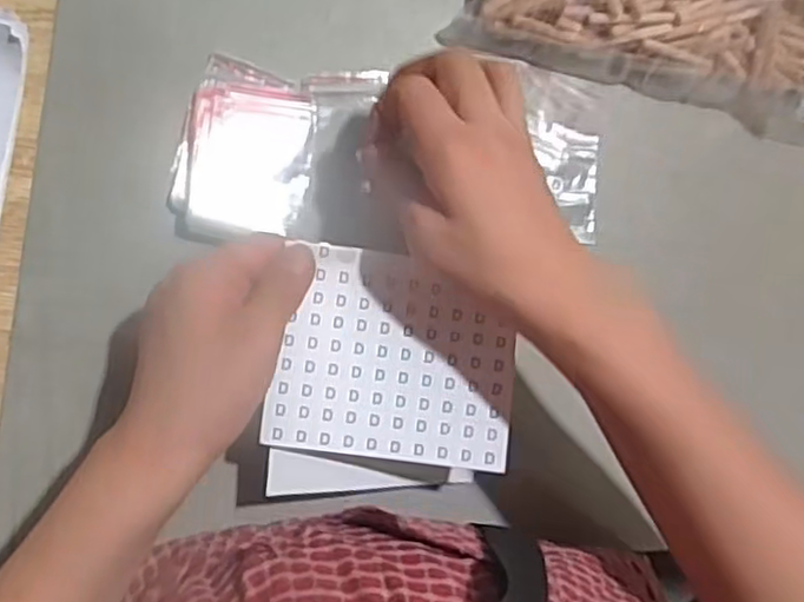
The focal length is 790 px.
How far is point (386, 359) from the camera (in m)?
0.396
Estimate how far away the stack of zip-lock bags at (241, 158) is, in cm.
44.1
